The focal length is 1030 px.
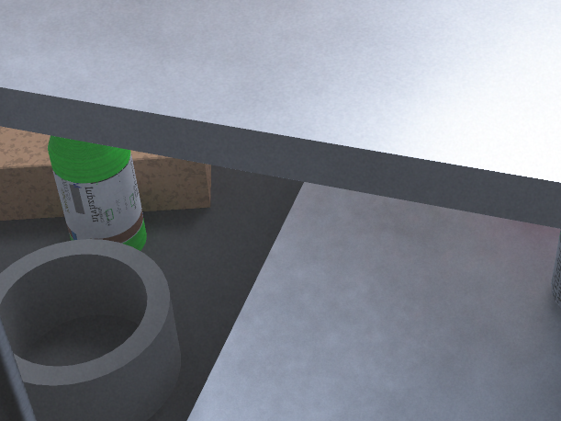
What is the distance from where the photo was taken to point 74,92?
23.5 centimetres

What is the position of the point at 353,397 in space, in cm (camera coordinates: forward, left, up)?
(51.1, -3.6, -9.3)

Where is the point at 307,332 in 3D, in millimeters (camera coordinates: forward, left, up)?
(544, -14, -64)

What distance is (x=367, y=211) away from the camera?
0.611 meters

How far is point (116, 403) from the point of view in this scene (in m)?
0.499

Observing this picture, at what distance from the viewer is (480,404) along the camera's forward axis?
1.653 ft

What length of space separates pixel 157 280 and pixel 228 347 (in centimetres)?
5.2

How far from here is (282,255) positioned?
588 mm

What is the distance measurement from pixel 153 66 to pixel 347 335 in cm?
32.3

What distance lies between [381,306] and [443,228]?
0.071m

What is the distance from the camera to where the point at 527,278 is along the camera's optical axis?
1.851ft

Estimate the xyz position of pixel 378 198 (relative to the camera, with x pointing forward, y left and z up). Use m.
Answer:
(0.619, -0.059, 0.007)

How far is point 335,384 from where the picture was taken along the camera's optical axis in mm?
517

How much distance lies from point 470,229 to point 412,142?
39.0 cm

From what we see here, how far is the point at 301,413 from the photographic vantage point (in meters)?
0.505

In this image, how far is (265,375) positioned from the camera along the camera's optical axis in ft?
1.719
